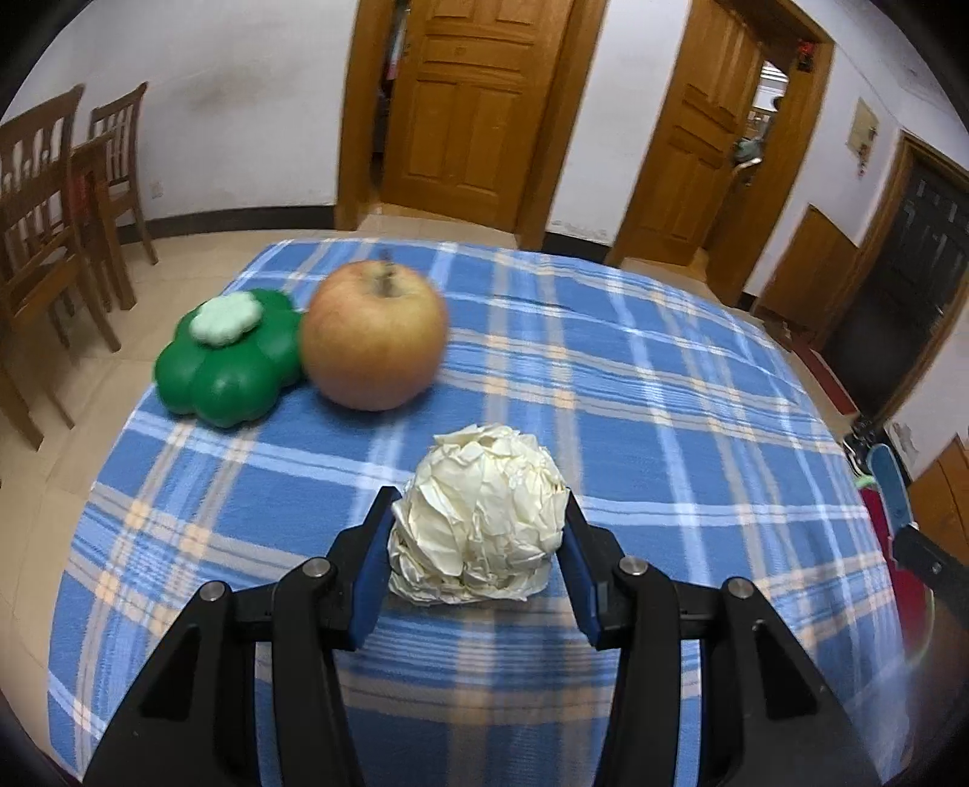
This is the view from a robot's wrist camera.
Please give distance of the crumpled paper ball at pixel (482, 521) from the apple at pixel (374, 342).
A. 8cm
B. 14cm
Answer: A.
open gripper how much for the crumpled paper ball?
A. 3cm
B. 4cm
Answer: B.
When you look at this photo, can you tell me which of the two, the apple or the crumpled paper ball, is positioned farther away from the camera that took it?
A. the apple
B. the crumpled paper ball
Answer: A.
